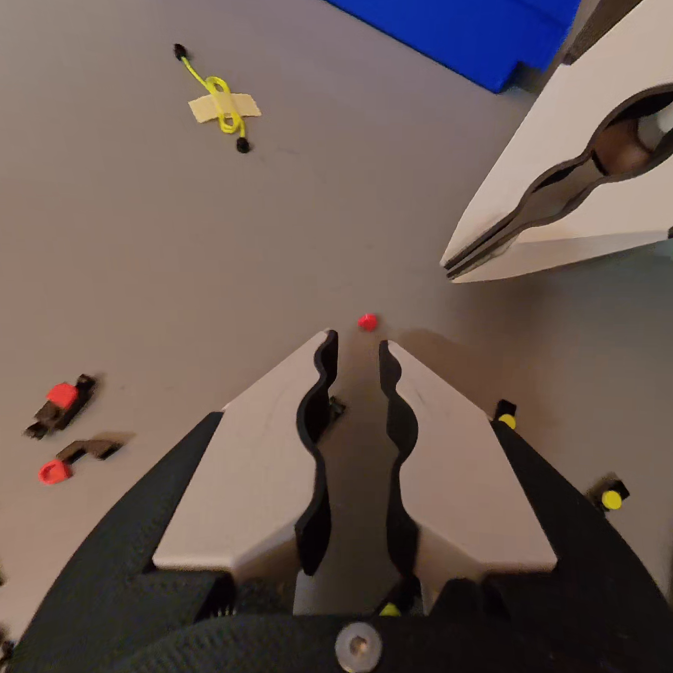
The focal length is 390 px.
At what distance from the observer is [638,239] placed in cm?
11.8

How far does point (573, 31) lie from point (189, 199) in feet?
1.144

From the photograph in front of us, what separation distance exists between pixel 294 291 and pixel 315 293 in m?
0.010

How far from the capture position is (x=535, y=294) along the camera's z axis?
219mm

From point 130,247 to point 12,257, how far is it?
0.044 metres

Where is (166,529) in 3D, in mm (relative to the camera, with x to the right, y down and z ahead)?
(-29, 34, 68)

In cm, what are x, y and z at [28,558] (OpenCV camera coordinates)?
(-10.3, 7.6, 13.3)

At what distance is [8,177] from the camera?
0.195 m

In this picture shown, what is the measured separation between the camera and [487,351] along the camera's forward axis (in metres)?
0.198

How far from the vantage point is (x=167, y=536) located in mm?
67

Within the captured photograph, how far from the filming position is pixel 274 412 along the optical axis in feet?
0.316

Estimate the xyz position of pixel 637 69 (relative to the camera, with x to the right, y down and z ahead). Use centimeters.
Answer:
(8.6, -7.5, 11.4)

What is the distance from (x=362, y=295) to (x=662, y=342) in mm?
184

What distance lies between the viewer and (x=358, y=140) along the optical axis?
244 millimetres

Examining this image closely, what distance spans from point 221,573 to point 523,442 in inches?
2.60

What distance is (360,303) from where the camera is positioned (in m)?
0.198

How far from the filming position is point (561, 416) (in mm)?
189
